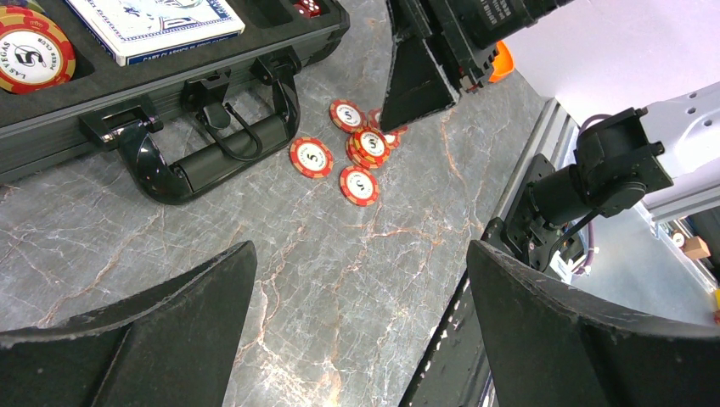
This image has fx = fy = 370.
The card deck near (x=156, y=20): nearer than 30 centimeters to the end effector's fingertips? yes
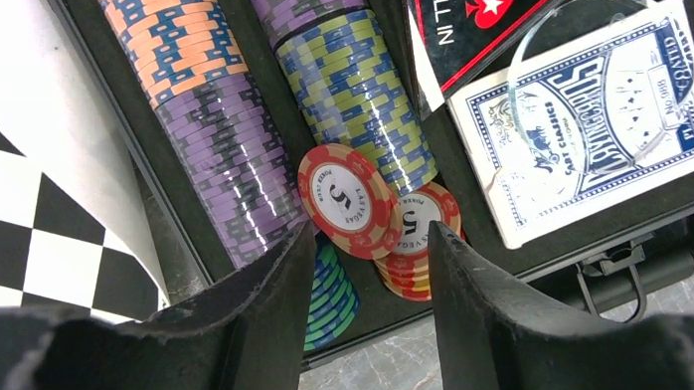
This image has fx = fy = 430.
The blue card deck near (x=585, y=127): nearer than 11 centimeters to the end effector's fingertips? yes
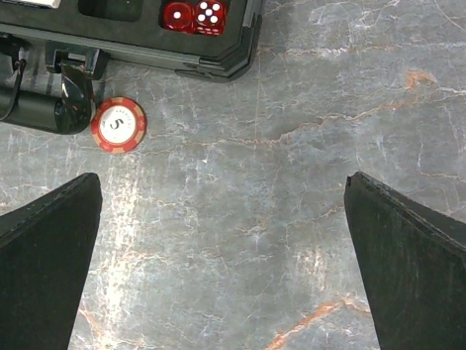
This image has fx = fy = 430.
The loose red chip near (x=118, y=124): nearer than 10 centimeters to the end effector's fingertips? no
